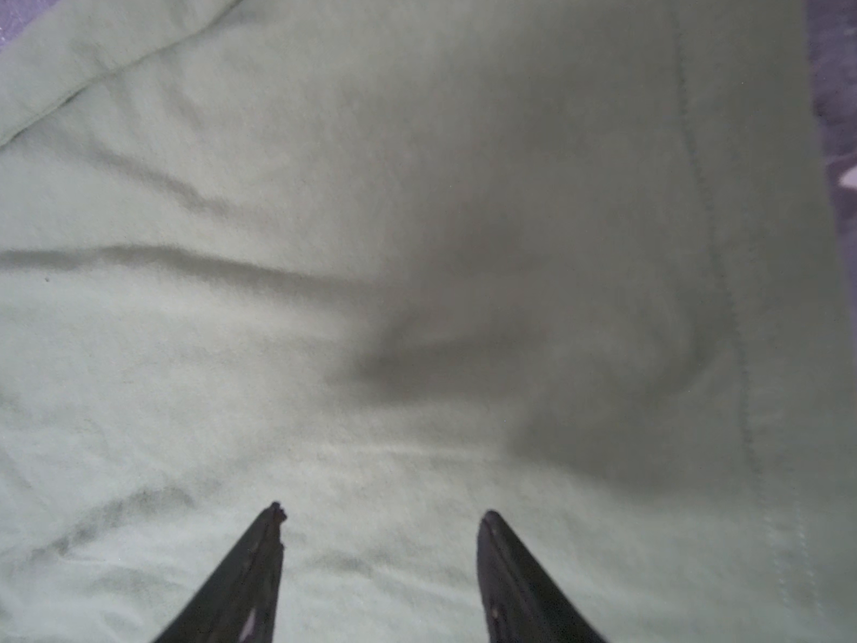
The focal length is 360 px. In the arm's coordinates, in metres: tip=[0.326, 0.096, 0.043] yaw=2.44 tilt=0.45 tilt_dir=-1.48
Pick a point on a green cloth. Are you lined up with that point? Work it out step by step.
Green cloth: at (401, 263)
Spot straight below the gripper: (410, 461)
Gap right in the image ≈ -0.003 m
Gap up in the image ≈ 0.063 m
Image right, in the arm's axes = (cos(yaw), sin(yaw)) = (cos(2.44), sin(2.44)) = (-0.764, 0.645)
Image up, in the arm's axes = (-sin(yaw), cos(yaw)) = (-0.645, -0.764)
Move = gap right * image right + gap up * image up = -0.003 * (-0.764, 0.645) + 0.063 * (-0.645, -0.764) = (-0.038, -0.050) m
Target = tip + move = (0.326, 0.096) + (-0.038, -0.050) = (0.288, 0.046) m
Length of the move = sqrt((-0.038)^2 + (-0.050)^2) = 0.063 m
Lined up (within 0.02 m)? 0.063 >= 0.02, so no
